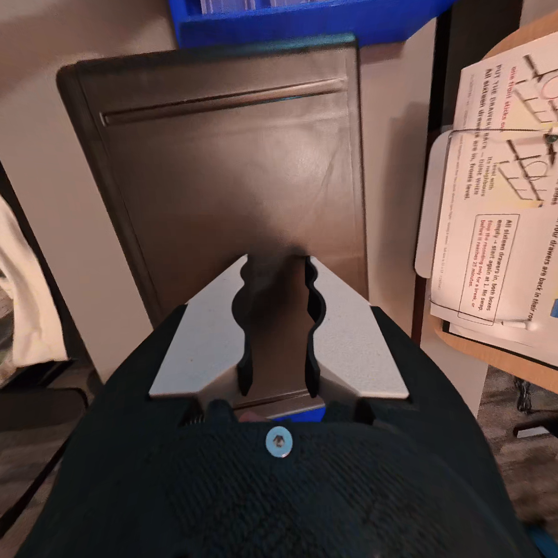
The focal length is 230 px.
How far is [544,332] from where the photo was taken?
24.3 cm

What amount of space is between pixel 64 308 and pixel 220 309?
18.55 inches

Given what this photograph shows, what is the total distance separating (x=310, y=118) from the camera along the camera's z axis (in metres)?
0.134

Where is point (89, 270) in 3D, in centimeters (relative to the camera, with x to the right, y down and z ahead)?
(-28.6, -1.3, 35.4)

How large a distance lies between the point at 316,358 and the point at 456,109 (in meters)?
0.311

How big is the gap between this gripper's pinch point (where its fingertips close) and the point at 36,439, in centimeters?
204.3

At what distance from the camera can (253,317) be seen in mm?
169

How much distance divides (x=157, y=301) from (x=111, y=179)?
0.253ft

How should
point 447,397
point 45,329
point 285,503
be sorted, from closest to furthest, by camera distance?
point 285,503, point 447,397, point 45,329

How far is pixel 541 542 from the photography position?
2.023 m

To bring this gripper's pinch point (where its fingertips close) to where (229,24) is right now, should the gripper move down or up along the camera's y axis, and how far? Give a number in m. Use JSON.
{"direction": "up", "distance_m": 0.216}

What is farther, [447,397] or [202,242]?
[202,242]

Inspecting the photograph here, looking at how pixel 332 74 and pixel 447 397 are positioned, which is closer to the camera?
pixel 447 397

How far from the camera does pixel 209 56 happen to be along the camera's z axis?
0.400ft

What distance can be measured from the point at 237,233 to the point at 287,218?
3.3cm

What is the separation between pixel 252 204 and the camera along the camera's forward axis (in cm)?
14.5

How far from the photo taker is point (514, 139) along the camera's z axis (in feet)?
0.718

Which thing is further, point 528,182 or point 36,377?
point 36,377

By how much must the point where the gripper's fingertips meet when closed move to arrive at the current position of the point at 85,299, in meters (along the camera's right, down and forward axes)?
(-0.304, 0.046, 0.214)

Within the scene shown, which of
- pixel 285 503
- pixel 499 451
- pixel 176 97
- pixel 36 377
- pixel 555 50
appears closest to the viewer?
pixel 285 503

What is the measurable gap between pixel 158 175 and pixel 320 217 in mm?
100

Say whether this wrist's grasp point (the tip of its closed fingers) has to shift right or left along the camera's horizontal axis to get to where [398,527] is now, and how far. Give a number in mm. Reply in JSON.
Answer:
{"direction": "right", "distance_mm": 20}

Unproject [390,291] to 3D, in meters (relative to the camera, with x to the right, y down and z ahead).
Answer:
(0.199, 0.022, 0.418)

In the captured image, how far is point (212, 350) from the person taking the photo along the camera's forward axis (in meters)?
0.074

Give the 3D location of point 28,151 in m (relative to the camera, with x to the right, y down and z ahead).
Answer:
(-0.321, -0.163, 0.299)

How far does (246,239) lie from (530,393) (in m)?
2.352

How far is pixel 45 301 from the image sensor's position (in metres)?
0.394
